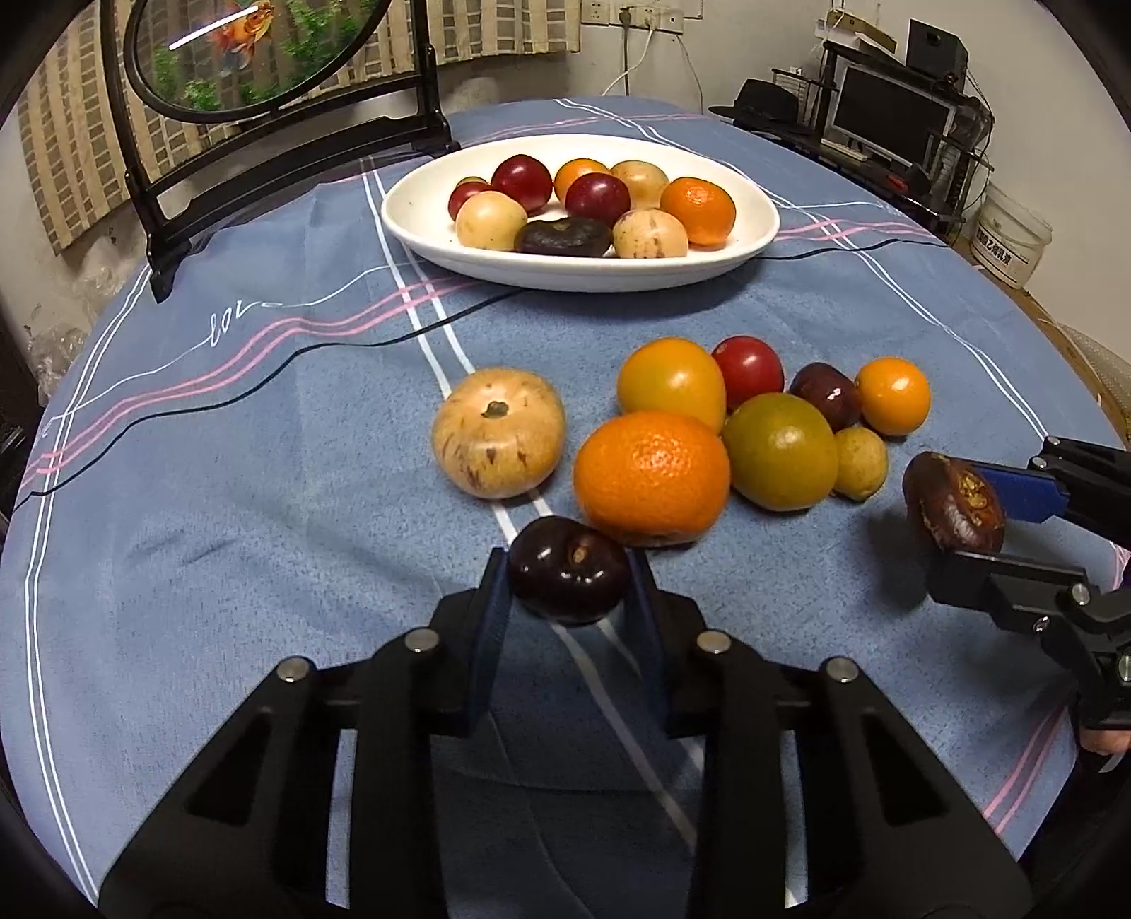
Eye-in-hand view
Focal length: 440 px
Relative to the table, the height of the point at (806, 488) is 2 centimetres.
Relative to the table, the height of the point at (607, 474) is 3 centimetres.
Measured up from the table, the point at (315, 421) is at 0 centimetres.
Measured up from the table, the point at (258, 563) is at 0 centimetres.
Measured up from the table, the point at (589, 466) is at 3 centimetres.
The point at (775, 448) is 3 centimetres above the table.
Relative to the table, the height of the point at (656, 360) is 3 centimetres.
